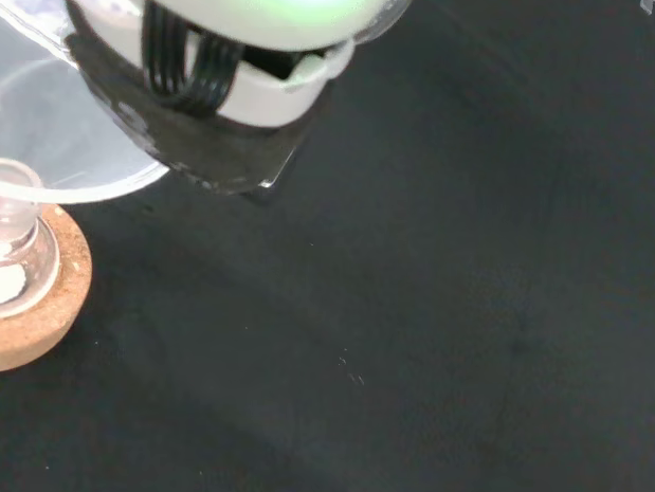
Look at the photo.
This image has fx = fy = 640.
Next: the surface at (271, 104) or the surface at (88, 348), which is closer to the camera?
the surface at (271, 104)
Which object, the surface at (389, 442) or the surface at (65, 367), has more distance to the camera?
the surface at (389, 442)
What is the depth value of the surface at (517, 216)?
about 49.8 cm
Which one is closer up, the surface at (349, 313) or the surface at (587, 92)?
the surface at (349, 313)
